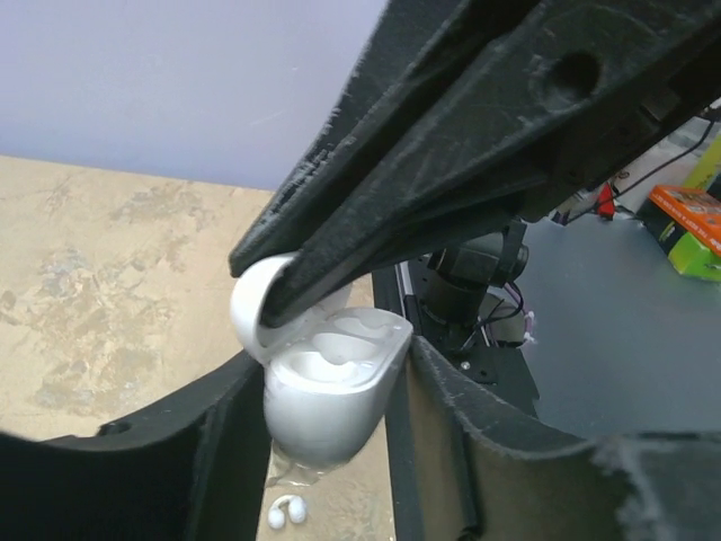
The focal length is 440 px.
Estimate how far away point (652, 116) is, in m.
0.09
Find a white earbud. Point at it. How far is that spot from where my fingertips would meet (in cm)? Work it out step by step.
Where the fingertips would meet: at (343, 346), depth ~ 14.8 cm
White earbud: at (296, 504), depth ~ 32.7 cm
Ahead = object depth - fingertip depth = 32.7 - 14.8 = 17.9 cm
Right of the fingertips ~ -4.5 cm
Down from the fingertips ~ 14.8 cm
Distance = sqrt(ahead**2 + right**2 + down**2) = sqrt(17.9**2 + (-4.5)**2 + 14.8**2) = 23.7 cm
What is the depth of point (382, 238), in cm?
9.7
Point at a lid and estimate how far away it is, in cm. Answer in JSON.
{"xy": [261, 340], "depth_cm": 9.9}
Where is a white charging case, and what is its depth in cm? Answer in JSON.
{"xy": [334, 361], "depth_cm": 10.0}
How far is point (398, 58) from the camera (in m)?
0.08
